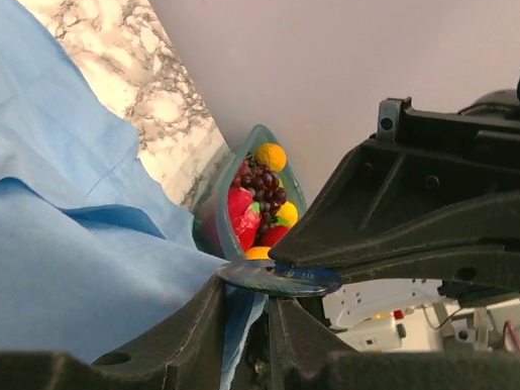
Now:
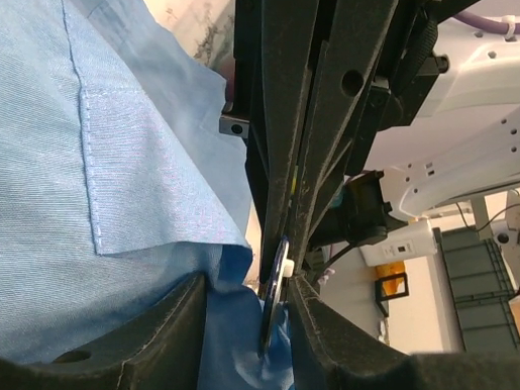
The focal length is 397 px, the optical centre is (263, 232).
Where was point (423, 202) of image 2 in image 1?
[353, 320]
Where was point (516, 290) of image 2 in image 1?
hidden
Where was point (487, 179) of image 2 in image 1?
[395, 301]
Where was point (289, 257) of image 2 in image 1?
moved
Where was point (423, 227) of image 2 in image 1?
[387, 324]
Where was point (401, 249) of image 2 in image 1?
[369, 342]
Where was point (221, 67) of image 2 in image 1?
[202, 209]
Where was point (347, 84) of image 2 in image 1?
moved
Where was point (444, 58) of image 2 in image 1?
hidden
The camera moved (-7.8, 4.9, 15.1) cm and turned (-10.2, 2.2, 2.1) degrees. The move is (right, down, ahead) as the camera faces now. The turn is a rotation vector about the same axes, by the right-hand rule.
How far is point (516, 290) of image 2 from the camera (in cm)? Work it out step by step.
Match in image 1: hidden, so can't triangulate
Depth by eye ~ 228.1 cm
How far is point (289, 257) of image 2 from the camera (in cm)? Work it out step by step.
Match in image 1: it moved, so can't triangulate
Depth by eye ~ 15.0 cm
